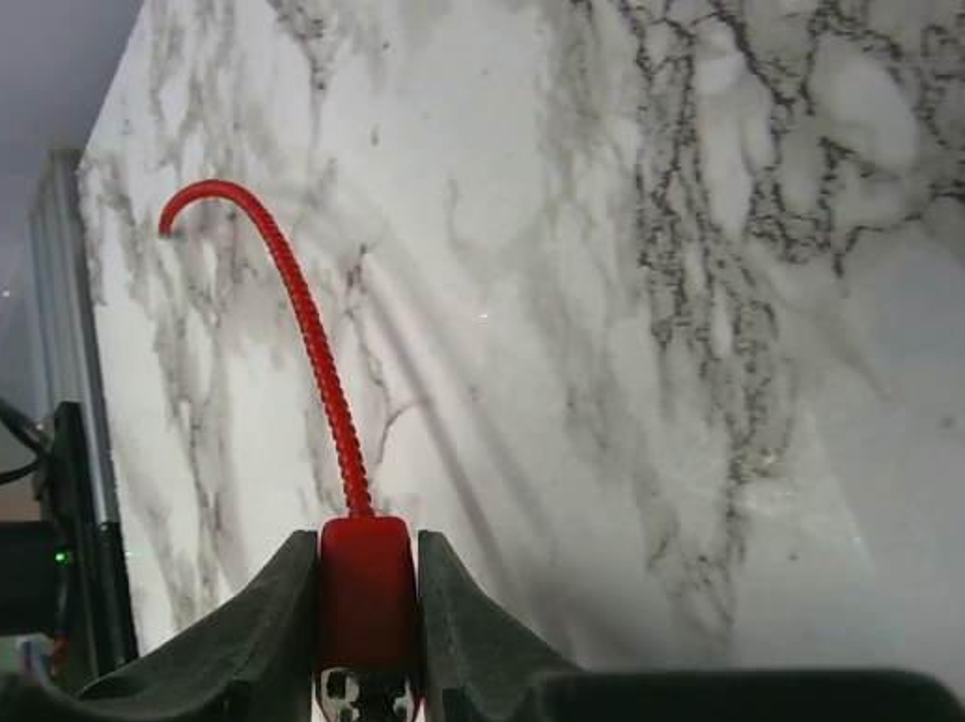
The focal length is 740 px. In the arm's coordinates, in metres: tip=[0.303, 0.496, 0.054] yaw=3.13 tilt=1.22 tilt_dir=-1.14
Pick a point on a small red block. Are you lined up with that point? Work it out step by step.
Small red block: at (364, 605)
Spot straight below the gripper: (494, 548)
Gap right in the picture ≈ 0.014 m (measured in the arm's xy plane; from this camera angle, the point appears left of the landing spot)
Gap up in the picture ≈ -0.011 m
Picture right, in the arm's axes = (cos(yaw), sin(yaw)) = (cos(3.13), sin(3.13)) = (-1.000, 0.012)
Picture up, in the arm's axes = (-sin(yaw), cos(yaw)) = (-0.012, -1.000)
Move = gap right * picture right + gap up * picture up = 0.014 * (-1.000, 0.012) + (-0.011) * (-0.012, -1.000) = (-0.014, 0.011) m
Target = tip + move = (0.303, 0.496) + (-0.014, 0.011) = (0.289, 0.507) m
Distance to move = sqrt((-0.014)^2 + 0.011^2) = 0.018 m
Lined up (within 0.02 m)? 0.018 < 0.02, so yes
